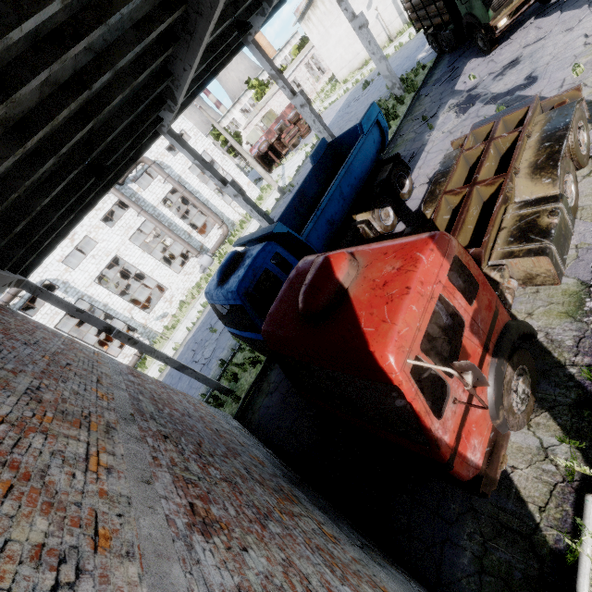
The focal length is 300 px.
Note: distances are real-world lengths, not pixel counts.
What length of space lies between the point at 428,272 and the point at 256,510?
12.1 ft

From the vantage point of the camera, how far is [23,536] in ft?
5.52

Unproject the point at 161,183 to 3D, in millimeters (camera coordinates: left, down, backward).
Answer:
(12525, -10459, -27547)

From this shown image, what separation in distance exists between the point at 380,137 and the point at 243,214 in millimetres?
23103

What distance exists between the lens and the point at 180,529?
8.39 ft

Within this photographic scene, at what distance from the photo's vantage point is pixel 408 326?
2.96m

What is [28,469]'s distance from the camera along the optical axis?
2.24 meters

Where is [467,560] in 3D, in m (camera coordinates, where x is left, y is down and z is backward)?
(-2.52, 3.88, -4.34)

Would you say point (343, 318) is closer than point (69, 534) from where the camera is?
No

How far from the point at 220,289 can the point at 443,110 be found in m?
12.9

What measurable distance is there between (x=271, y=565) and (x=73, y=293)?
90.8 feet

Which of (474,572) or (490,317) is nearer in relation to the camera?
(490,317)

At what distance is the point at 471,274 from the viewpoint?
11.6 feet

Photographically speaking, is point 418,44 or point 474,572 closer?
point 474,572

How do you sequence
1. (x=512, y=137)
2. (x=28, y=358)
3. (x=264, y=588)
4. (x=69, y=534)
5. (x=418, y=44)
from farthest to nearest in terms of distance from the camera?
1. (x=418, y=44)
2. (x=512, y=137)
3. (x=28, y=358)
4. (x=264, y=588)
5. (x=69, y=534)

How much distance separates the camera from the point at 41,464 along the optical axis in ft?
7.78

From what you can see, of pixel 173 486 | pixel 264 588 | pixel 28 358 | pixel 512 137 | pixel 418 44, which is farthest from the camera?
pixel 418 44

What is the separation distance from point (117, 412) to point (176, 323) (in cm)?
2154

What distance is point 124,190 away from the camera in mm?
25891

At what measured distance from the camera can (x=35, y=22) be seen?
3355 mm

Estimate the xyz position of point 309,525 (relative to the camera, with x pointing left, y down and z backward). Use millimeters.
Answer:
(-198, 3391, -4367)

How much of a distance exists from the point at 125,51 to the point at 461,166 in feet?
25.5

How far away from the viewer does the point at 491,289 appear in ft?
12.7
